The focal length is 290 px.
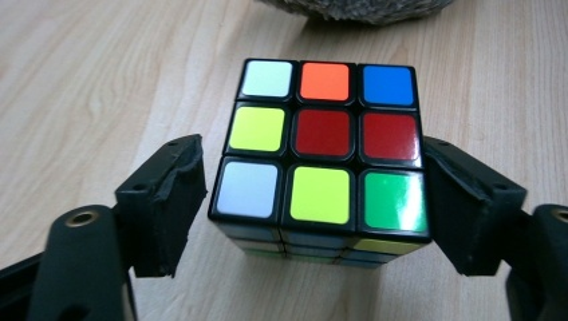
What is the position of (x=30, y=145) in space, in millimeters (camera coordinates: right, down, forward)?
(-136, -8, 154)

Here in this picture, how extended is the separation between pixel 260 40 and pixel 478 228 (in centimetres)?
15.6

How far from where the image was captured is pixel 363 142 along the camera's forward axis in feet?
0.263

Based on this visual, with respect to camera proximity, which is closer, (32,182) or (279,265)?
(279,265)

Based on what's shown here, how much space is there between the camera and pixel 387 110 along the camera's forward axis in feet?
0.278

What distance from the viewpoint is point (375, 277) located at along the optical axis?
11.7 centimetres

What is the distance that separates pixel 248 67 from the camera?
0.093m

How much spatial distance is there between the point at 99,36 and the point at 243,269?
17.7cm

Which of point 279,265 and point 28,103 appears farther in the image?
point 28,103

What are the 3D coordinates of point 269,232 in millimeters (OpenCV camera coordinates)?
(-4, 19, 76)

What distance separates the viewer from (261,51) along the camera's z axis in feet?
0.575

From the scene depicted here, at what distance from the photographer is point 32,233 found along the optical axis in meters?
0.132

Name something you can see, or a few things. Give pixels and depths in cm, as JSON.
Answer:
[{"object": "cube", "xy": [322, 143], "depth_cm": 8.0}]

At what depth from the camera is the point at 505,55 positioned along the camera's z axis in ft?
0.539

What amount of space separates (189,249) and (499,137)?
15.5cm

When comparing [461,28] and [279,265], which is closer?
[279,265]

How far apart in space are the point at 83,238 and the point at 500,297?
0.140 m

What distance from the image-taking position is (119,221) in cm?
6.9
